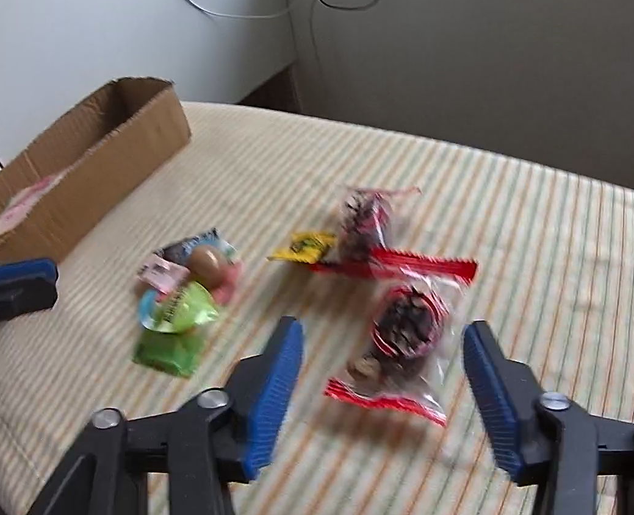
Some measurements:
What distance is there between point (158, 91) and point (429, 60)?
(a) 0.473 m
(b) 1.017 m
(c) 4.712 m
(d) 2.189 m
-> (a) 0.473 m
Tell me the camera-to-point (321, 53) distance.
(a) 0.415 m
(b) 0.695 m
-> (b) 0.695 m
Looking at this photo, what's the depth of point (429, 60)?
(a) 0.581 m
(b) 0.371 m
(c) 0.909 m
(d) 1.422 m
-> (a) 0.581 m
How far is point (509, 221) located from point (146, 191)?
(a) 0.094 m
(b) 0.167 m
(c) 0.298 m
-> (c) 0.298 m
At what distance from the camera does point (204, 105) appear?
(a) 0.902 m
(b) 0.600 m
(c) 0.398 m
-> (c) 0.398 m
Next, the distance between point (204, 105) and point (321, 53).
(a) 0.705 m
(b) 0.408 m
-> (b) 0.408 m
